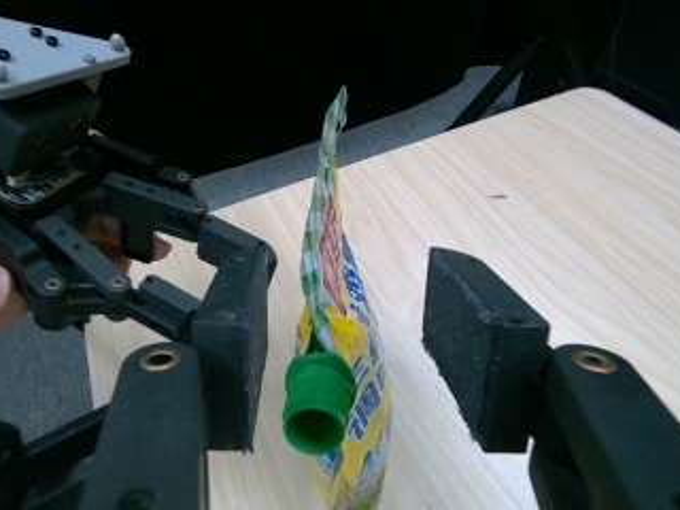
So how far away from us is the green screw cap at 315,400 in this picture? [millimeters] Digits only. 80
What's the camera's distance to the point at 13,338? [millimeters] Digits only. 1047
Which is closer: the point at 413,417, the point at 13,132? point at 13,132
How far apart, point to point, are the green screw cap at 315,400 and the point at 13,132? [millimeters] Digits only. 147
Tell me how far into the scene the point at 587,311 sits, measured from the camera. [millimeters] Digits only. 355
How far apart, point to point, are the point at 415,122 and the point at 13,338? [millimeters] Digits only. 1242
